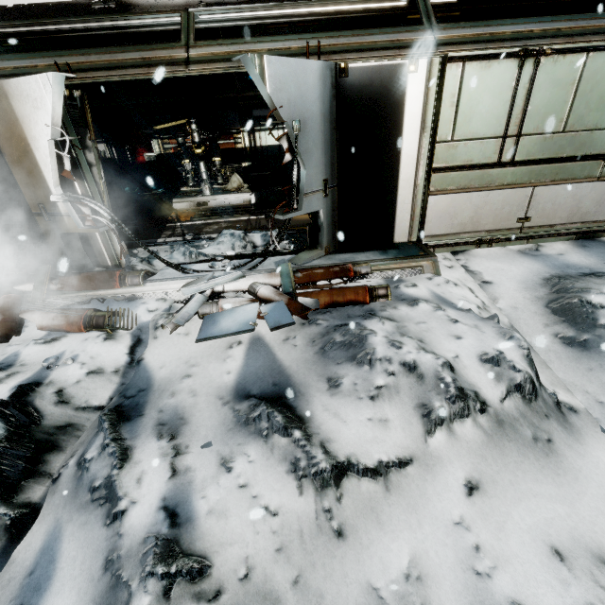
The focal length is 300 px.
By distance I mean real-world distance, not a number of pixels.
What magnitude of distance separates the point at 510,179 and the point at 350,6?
12.8ft

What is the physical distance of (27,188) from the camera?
4410mm

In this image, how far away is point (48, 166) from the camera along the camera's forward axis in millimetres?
4113

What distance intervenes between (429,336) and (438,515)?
1585 millimetres

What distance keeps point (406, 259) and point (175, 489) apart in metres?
4.32

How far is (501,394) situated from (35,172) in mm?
6315

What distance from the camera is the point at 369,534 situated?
84.0 inches

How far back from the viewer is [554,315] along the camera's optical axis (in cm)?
407

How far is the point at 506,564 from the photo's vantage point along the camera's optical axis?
2010mm

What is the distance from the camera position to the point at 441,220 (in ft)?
17.4

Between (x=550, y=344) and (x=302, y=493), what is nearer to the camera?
(x=302, y=493)

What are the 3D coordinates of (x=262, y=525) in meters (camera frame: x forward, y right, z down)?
(2.12, -0.28, 1.56)

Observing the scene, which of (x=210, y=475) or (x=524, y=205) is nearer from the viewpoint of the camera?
(x=210, y=475)

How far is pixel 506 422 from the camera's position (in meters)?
2.69

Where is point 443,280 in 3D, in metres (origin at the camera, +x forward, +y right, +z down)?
(4.62, 2.16, -0.34)

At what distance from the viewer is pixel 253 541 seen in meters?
2.06

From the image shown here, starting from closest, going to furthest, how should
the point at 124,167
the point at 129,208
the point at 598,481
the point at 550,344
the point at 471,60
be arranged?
the point at 598,481, the point at 550,344, the point at 471,60, the point at 129,208, the point at 124,167

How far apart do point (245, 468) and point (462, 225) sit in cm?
520

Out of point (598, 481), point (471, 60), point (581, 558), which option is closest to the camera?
point (581, 558)

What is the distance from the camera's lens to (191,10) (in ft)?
15.0

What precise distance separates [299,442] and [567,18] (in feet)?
23.1

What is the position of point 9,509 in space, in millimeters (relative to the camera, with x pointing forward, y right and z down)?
(2377, -2299, 1623)

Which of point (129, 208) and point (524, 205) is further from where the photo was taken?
point (129, 208)
